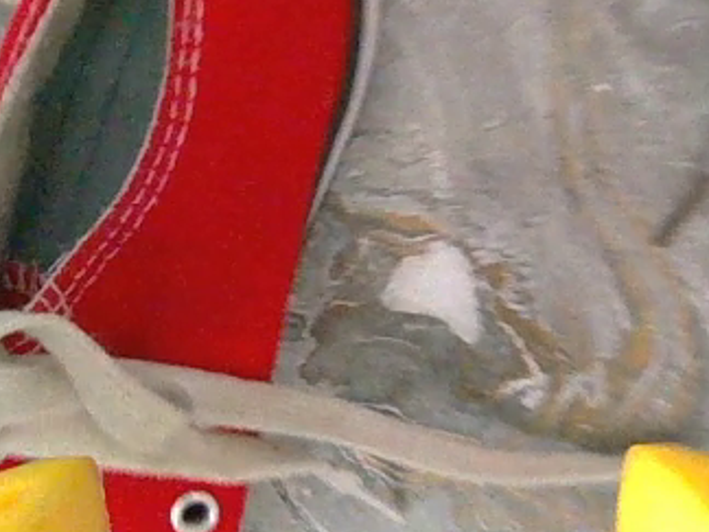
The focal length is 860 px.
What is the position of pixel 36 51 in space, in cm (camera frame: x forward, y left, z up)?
(13.1, 5.0, 3.4)

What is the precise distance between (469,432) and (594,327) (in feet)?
0.110

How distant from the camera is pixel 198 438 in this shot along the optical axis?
141mm

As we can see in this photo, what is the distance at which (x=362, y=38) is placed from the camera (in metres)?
0.159

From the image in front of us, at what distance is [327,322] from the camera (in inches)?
7.29

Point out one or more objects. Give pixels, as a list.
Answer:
- strand (438,452)

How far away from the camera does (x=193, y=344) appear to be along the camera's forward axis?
145 mm

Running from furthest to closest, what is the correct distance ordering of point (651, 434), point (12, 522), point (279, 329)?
point (651, 434), point (279, 329), point (12, 522)

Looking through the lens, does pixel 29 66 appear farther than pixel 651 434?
No

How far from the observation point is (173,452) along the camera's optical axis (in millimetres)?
137

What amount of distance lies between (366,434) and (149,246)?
6.1 centimetres

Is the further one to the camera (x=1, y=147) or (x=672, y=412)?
(x=672, y=412)

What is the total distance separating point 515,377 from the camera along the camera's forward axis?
179 mm

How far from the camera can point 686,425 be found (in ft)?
0.571

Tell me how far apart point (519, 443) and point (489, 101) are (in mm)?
71

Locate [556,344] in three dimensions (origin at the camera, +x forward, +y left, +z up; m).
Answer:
(0.177, -0.041, -0.016)

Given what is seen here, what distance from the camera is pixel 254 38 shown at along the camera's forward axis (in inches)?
5.25

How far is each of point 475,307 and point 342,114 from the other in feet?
0.167
